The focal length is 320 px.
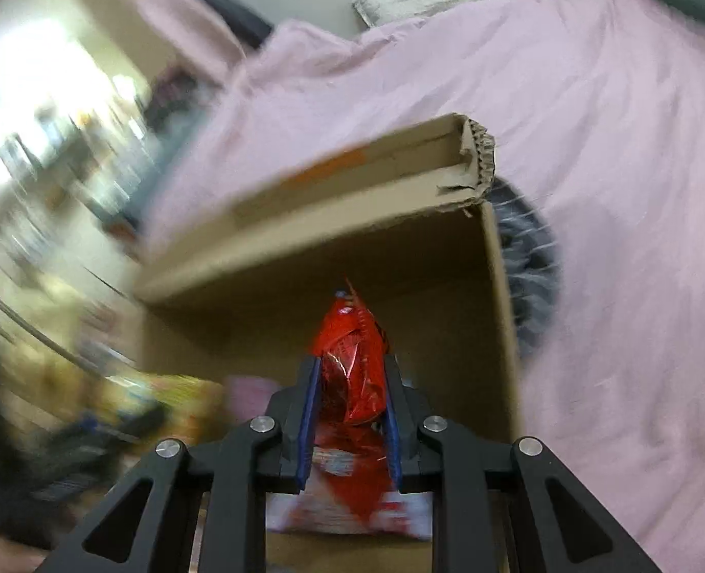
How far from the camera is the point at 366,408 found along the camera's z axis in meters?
0.10

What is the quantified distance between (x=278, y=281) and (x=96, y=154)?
3110 millimetres

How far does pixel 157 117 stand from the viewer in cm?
71.0

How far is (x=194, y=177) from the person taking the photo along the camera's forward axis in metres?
0.51

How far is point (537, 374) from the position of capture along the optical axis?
19.5 centimetres

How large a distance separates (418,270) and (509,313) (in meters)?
0.10

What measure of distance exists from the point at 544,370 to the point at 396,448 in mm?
177

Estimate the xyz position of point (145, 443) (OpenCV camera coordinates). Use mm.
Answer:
(-125, 96, 143)

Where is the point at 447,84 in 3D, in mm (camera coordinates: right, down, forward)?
(160, -336, 430)

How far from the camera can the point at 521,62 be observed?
0.39 metres

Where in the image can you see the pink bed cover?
[617,200]

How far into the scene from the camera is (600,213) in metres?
0.21

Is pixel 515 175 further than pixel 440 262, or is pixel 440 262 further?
pixel 515 175

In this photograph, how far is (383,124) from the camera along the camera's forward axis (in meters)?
0.48

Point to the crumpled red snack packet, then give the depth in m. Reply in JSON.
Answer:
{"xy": [351, 363], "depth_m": 0.113}

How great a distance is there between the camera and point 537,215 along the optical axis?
23.4 centimetres

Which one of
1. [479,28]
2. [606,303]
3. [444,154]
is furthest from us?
[479,28]

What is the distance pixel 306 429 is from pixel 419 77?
2.220 feet

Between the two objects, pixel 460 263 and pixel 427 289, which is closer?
pixel 460 263

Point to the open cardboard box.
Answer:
[499, 313]
